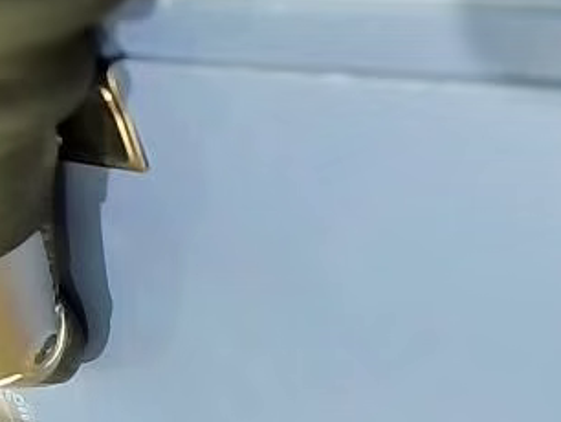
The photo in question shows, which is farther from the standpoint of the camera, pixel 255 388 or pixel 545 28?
pixel 255 388

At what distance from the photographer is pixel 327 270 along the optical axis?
0.245 feet

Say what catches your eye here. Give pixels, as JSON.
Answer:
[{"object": "blue folder", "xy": [440, 312]}]

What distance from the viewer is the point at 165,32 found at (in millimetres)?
67

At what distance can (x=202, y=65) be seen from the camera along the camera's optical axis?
0.067 metres

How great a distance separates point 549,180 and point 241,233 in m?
0.035

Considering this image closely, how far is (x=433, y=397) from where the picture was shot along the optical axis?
0.078m

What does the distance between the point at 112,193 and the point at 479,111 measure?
48 millimetres

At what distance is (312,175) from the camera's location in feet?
0.229

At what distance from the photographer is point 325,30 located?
62 mm

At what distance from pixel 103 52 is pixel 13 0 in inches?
0.59

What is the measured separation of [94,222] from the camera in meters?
0.084

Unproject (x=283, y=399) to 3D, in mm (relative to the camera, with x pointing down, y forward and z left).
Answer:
(27, 86, 0)

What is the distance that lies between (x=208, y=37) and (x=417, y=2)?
0.022 m

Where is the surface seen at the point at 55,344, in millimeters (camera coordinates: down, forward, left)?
(23, 94, 38)

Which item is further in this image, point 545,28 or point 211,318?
point 211,318

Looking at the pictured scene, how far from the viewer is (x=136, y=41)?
0.068 metres
